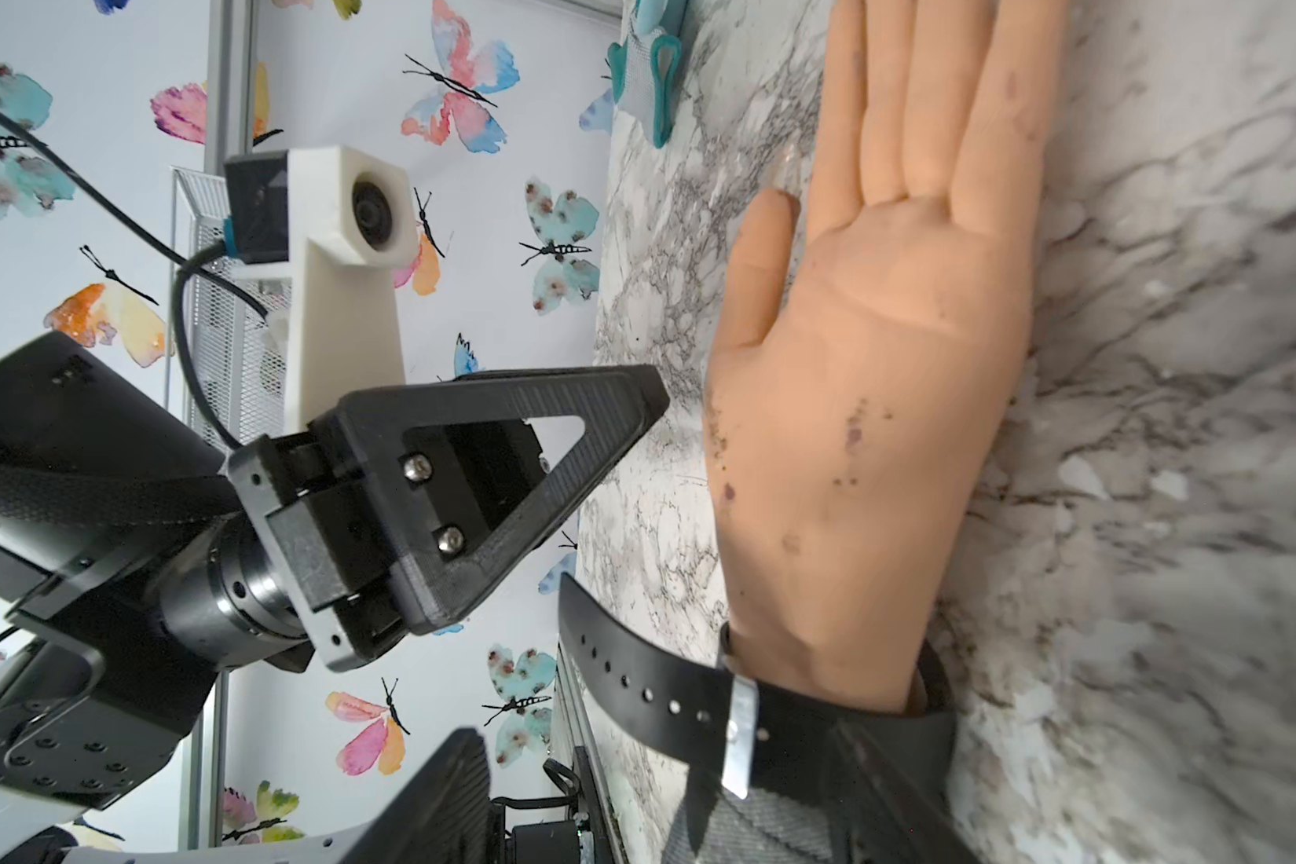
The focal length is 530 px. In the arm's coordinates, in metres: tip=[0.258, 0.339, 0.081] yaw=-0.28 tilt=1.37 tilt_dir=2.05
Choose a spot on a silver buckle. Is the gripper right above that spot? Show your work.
Silver buckle: at (738, 730)
Going straight down, the gripper lands at: (798, 754)
Error right in the image ≈ -0.006 m
Error up in the image ≈ 0.003 m
Image right, in the arm's axes = (cos(yaw), sin(yaw)) = (cos(-0.28), sin(-0.28)) = (0.961, -0.276)
Image up, in the arm's axes = (-sin(yaw), cos(yaw)) = (0.276, 0.961)
Move = error right · image right + error up · image up = -0.006 · (0.961, -0.276) + 0.003 · (0.276, 0.961) = (-0.005, 0.005) m
New position = tip + move = (0.258, 0.339) + (-0.005, 0.005) = (0.253, 0.344) m
Distance to move = √((-0.005)² + 0.005²) = 0.007 m
Lined up (within 0.02 m)? 0.007 < 0.02, so yes
